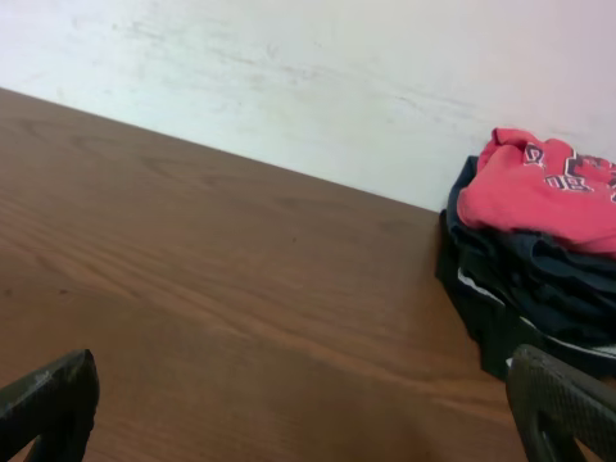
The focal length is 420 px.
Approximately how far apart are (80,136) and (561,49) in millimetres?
633

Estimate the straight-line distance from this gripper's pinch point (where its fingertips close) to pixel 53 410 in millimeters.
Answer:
50

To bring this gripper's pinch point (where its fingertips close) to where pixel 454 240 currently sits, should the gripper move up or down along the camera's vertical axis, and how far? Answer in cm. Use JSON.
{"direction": "up", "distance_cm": 2.5}

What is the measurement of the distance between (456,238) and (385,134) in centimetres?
21.7

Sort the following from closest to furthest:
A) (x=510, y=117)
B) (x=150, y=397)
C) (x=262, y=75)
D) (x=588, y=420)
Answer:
1. (x=588, y=420)
2. (x=150, y=397)
3. (x=510, y=117)
4. (x=262, y=75)

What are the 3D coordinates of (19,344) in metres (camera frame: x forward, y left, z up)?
(0.277, 0.197, -0.077)

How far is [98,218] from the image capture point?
0.42 m

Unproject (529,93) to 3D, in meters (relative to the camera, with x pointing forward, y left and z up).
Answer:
(0.515, -0.272, 0.170)

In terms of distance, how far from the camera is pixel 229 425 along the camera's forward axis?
26.2 cm

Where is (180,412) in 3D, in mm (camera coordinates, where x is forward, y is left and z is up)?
(262, 81, -115)

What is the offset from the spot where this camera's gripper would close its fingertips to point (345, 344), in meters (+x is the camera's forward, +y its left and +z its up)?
(0.250, -0.033, -0.059)

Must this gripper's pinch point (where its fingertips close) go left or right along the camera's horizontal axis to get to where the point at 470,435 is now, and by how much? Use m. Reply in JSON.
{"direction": "right", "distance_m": 0.116}

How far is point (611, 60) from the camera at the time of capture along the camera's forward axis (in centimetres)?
48.1

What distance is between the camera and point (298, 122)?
600 millimetres

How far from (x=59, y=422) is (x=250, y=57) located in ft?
1.86

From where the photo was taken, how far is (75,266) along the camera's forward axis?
1.162 ft

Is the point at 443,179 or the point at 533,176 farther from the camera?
the point at 443,179

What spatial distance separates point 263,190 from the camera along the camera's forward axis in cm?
55.5

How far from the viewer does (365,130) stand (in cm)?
58.2

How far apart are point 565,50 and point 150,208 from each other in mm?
511

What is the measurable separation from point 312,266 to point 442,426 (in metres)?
0.19

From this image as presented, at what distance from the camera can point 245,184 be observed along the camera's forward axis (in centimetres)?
56.3

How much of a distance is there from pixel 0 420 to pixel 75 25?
0.71 metres

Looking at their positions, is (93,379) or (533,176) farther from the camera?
(533,176)

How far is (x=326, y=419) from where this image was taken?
282 mm

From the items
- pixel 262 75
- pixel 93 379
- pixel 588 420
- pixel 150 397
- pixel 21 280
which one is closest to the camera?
pixel 588 420
